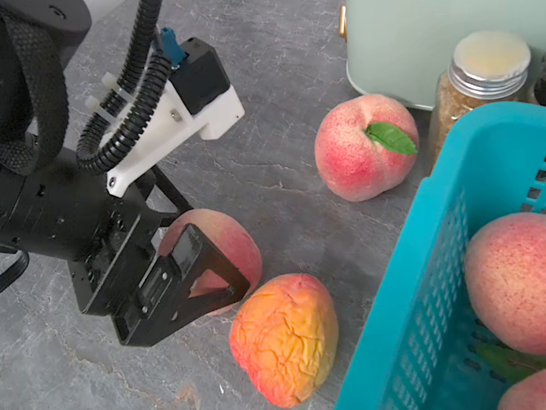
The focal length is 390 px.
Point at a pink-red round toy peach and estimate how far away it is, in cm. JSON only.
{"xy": [367, 140], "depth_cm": 28.2}
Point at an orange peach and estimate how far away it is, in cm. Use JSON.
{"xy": [286, 324], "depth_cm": 22.9}
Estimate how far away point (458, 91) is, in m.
0.25
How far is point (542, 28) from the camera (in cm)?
25.2
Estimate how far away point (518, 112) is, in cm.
21.7
